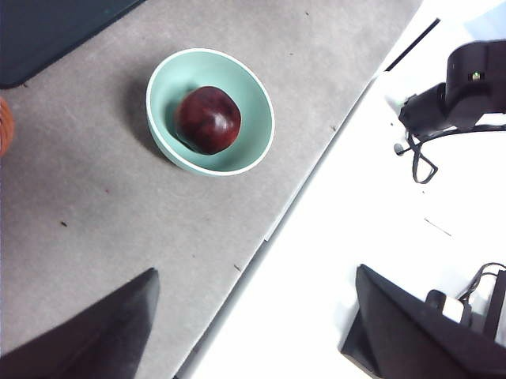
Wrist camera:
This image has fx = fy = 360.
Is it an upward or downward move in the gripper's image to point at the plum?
Up
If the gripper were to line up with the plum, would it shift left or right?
Left
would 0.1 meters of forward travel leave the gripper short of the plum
Yes
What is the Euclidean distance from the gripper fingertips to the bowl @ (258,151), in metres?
0.231 meters
